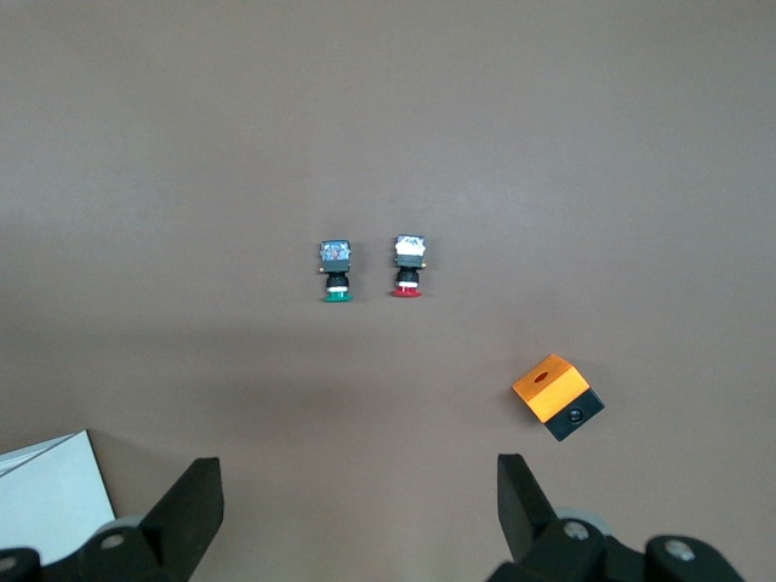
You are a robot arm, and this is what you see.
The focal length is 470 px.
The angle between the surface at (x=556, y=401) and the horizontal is 1°.
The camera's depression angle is 85°.
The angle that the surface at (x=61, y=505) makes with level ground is 89°.
